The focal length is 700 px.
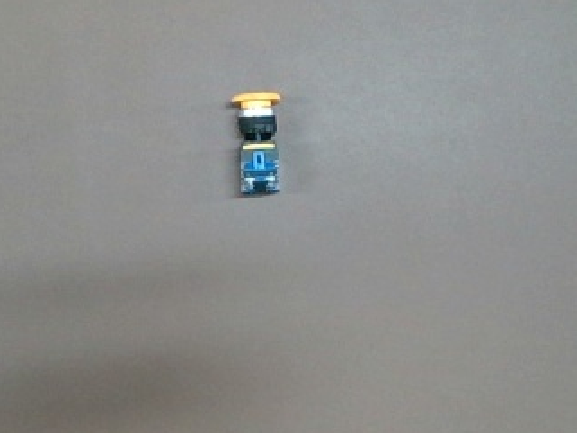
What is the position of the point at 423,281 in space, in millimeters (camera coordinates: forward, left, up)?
(582, -111, -54)

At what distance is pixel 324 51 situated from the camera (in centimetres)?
56.3

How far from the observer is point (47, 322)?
1.857 ft

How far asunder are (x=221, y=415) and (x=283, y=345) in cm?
8.0

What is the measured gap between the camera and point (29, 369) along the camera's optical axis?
22.36 inches

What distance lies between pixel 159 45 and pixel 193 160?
0.095 metres

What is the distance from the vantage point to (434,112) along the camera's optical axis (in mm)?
572

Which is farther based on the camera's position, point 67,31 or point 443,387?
point 443,387

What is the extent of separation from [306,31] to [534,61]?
0.608 feet

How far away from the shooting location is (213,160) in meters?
0.565

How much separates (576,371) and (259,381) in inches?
10.55

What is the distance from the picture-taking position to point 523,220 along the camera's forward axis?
583 mm

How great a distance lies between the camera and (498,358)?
1.937ft

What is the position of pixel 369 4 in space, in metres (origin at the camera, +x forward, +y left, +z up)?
(0.562, -0.063, 0.168)

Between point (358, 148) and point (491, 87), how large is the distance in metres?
0.117

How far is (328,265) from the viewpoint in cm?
57.6

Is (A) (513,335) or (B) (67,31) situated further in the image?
(A) (513,335)

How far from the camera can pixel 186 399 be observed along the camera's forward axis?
22.73 inches

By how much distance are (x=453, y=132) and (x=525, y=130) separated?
0.059m

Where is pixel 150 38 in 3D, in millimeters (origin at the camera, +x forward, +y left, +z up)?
(554, 111, 141)

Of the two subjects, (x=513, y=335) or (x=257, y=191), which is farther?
(x=513, y=335)
